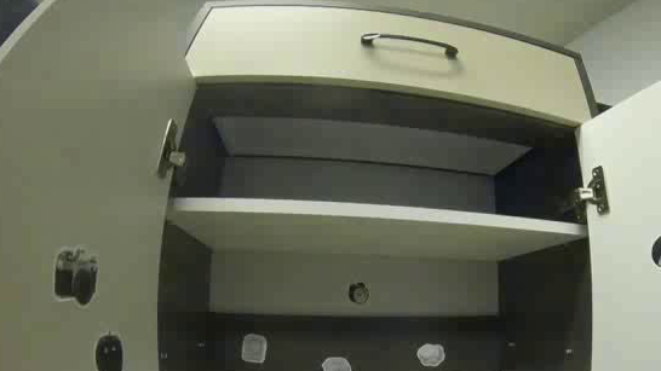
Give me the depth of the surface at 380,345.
In this image, the depth of the surface at 380,345 is roughly 24.1 inches.
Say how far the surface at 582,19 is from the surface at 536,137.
Measured in 3D, the distance from the surface at 582,19 to the surface at 536,137 is 71.0 inches.
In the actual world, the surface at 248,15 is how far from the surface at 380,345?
The distance separating the surface at 248,15 and the surface at 380,345 is roughly 24.3 inches.
